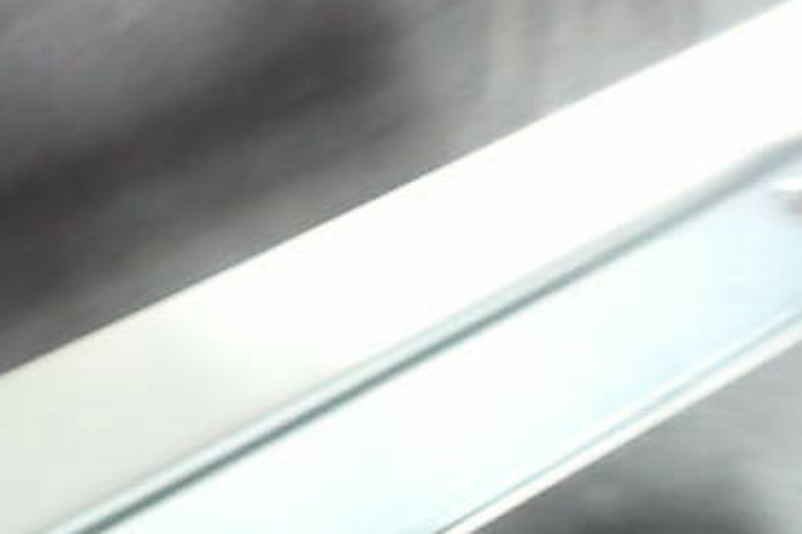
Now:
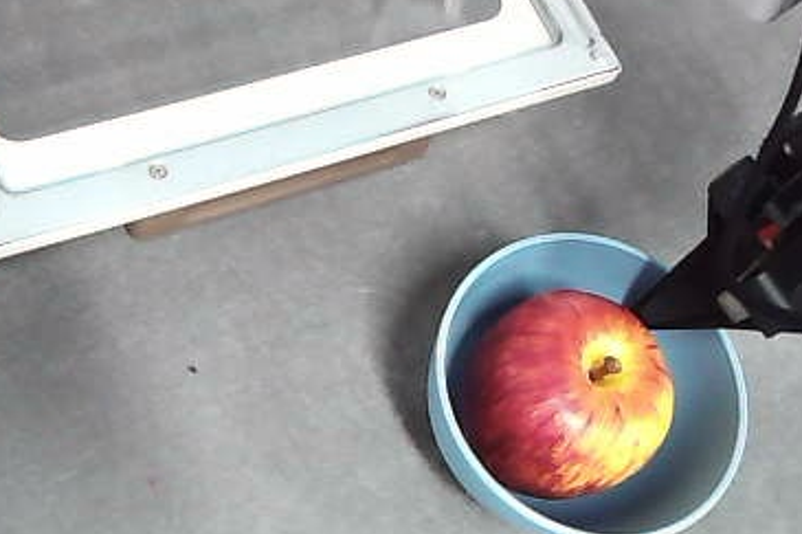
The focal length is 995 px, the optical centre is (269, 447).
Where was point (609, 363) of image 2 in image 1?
out of view
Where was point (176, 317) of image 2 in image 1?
out of view
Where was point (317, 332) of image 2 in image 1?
out of view
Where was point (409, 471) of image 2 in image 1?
out of view
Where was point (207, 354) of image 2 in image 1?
out of view
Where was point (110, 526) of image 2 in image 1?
out of view
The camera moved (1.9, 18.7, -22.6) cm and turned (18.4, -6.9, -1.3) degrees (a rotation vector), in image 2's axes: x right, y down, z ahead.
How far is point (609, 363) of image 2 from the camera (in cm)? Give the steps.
Same point in image 1: out of view, so can't triangulate
Estimated depth: about 35.5 cm
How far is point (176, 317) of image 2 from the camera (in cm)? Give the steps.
Same point in image 1: out of view, so can't triangulate
Estimated depth: about 40.0 cm
